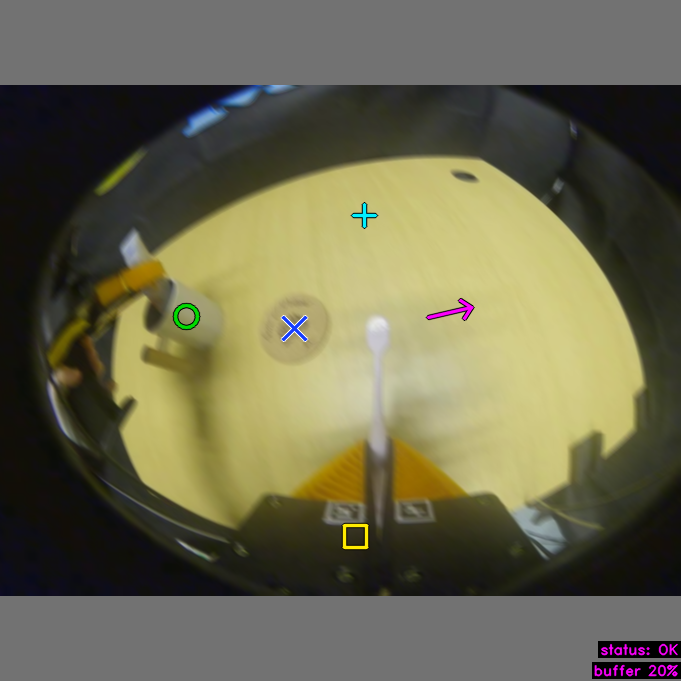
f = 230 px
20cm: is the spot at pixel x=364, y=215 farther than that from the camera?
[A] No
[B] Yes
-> B
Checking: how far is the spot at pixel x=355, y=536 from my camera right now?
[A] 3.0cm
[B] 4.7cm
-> B
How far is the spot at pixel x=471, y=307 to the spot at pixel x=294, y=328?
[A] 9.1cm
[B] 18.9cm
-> B
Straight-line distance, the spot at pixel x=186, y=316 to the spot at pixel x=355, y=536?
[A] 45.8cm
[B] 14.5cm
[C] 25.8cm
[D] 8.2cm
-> C
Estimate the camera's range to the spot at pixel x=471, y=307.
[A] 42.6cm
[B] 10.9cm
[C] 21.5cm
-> C
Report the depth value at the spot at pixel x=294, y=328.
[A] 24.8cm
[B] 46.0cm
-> A
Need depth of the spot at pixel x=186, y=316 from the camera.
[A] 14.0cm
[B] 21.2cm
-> B
